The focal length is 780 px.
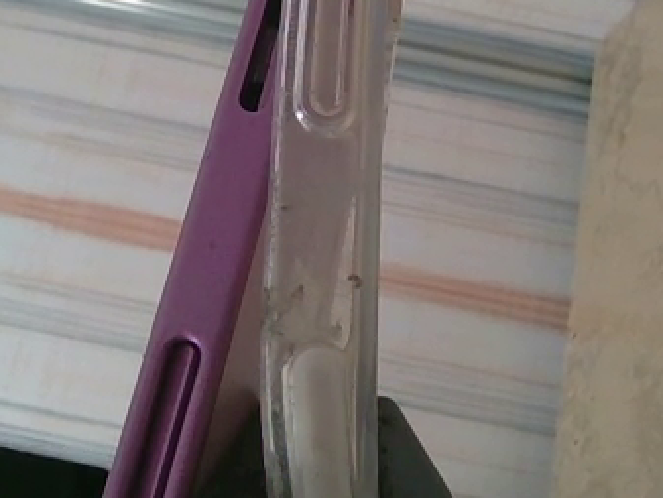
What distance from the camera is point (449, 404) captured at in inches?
31.02

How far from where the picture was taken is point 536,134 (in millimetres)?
840

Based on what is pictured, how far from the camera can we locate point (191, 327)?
85 mm

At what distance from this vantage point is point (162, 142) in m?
0.81

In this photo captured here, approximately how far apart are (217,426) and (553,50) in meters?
0.81

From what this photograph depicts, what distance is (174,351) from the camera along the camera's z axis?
3.41 inches

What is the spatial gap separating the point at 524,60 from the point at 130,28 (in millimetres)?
431

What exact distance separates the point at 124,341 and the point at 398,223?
0.30m

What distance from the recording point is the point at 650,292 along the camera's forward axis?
57.9cm

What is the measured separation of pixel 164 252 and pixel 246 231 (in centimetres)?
72.7

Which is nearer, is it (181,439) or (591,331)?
(181,439)

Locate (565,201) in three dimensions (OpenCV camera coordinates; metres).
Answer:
(0.250, -0.051, 0.830)

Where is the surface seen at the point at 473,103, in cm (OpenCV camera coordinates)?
(15.6, -16.0, 84.2)

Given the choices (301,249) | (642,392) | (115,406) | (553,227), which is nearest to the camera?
(301,249)

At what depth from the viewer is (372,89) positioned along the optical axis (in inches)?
2.84

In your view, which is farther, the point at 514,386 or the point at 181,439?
the point at 514,386

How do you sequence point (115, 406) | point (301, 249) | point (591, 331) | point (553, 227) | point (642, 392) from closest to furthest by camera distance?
point (301, 249) → point (642, 392) → point (591, 331) → point (115, 406) → point (553, 227)

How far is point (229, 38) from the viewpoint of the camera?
834mm

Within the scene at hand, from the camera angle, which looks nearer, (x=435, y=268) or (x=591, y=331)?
(x=591, y=331)

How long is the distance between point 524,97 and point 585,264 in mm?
220

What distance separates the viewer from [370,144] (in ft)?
0.24

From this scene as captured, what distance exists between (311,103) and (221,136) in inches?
0.84

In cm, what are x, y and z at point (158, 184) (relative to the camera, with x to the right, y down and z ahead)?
(-18.1, -6.9, 80.5)
